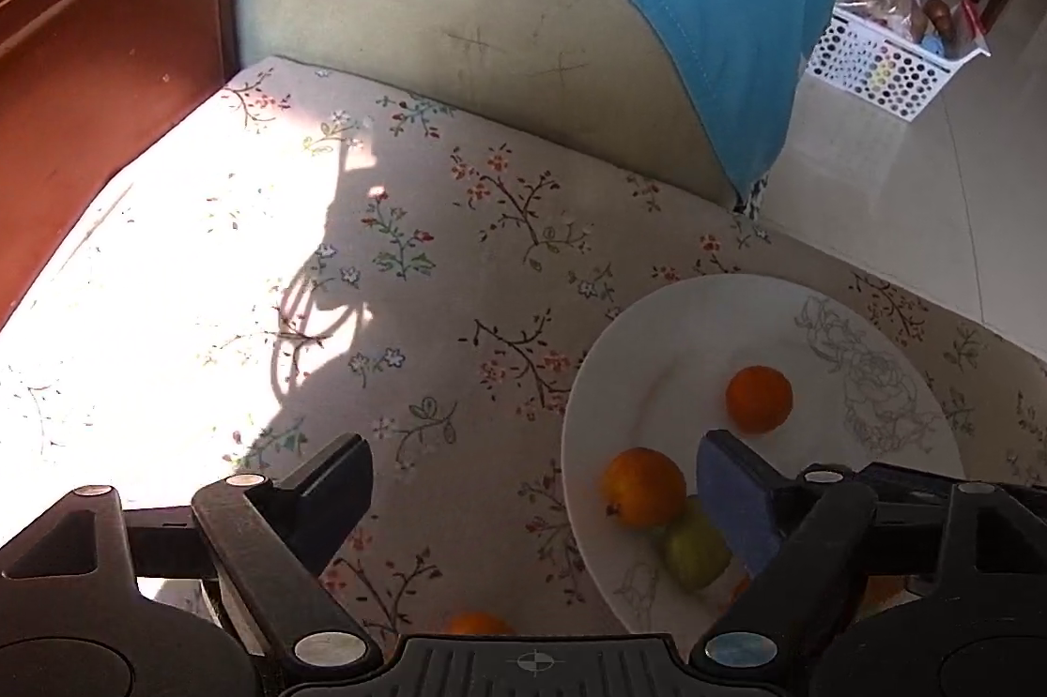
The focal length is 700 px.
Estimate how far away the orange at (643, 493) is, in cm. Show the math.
Actual span ≈ 3.0 cm
Edges: (643, 447), (643, 527)
Span in pixels = 527 - 447 = 80 px
Distance from the camera = focal length · actual span / span in pixels = 700 · 3.0 / 80 = 26.2 cm
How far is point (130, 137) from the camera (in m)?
0.318
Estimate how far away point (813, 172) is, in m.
1.041
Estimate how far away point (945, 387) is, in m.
0.341
